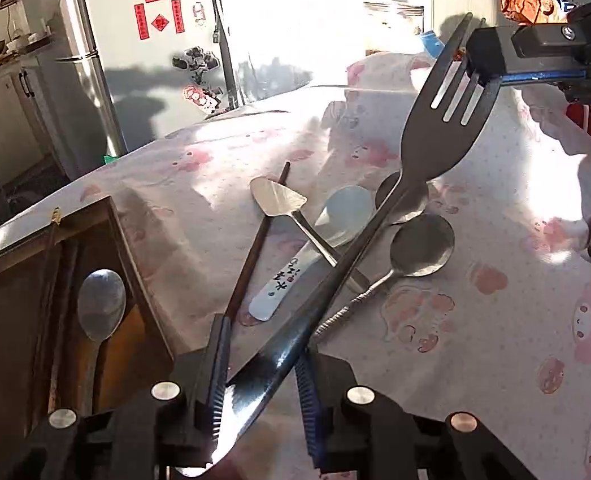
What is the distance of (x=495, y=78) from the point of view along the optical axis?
9.7 cm

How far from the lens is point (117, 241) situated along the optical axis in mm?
239

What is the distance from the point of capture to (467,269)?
234mm

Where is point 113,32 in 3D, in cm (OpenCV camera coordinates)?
(-41.4, -49.4, 62.7)

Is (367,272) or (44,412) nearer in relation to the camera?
(44,412)

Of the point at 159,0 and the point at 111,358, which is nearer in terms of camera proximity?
the point at 111,358

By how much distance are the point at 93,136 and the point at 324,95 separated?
707 mm

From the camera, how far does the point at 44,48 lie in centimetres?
77.0

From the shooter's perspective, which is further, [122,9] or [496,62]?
[122,9]

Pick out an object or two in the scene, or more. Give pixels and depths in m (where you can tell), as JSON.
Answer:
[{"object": "fridge", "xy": [133, 34], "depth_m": 0.665}, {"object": "dark chopstick", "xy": [259, 238], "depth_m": 0.266}, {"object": "steel fork", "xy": [361, 245]}, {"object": "white ceramic spoon", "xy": [309, 254], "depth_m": 0.242}, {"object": "small spatula", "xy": [280, 203], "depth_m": 0.297}, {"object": "wooden utensil tray", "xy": [3, 317], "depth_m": 0.202}]

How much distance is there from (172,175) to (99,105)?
544 millimetres

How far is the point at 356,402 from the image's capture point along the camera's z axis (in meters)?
0.076

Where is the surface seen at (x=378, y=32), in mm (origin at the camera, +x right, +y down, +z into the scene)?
(131, -306, 440)

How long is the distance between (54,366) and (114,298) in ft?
0.213

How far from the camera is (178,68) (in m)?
0.806

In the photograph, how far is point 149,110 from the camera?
802 mm

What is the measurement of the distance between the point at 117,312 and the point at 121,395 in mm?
56

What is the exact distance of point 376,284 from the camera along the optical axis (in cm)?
23.1
